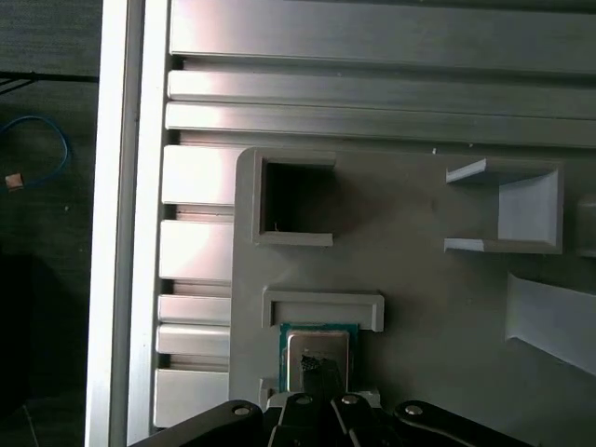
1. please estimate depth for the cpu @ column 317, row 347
174 millimeters
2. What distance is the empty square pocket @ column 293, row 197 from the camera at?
188 millimeters
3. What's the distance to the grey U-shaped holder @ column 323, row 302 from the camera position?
177 millimeters
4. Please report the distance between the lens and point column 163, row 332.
196 millimeters
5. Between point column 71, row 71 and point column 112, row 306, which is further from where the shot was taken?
point column 71, row 71
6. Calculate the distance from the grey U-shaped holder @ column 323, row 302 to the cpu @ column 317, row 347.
21 millimeters
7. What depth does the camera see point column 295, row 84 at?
195 millimeters
